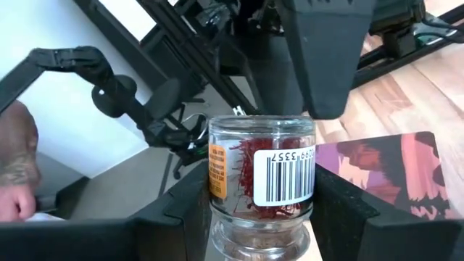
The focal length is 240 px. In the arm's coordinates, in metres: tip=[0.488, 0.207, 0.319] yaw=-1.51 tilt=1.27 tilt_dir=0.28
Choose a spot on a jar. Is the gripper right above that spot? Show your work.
Jar: pixel (262, 145)
Where the gripper would land: (259, 171)
Error right in the picture ≈ 0.018 m
Error up in the picture ≈ -0.016 m (measured in the arm's xy plane; from this camera angle, the point appears above the landing spot)
Picture right, in the arm's axes = (cos(yaw), sin(yaw)) = (cos(-1.51), sin(-1.51)) = (0.061, -0.998)
Picture up, in the arm's axes = (-sin(yaw), cos(yaw)) = (0.998, 0.061)
Move = error right * picture right + error up * picture up = 0.018 * (0.061, -0.998) + (-0.016) * (0.998, 0.061) = (-0.015, -0.019) m
Goal = tip + move = (0.488, 0.207) + (-0.015, -0.019) = (0.473, 0.188) m
Distance to move = sqrt((-0.015)^2 + (-0.019)^2) = 0.024 m
Lined up (within 0.02 m)? 0.024 >= 0.02, so no
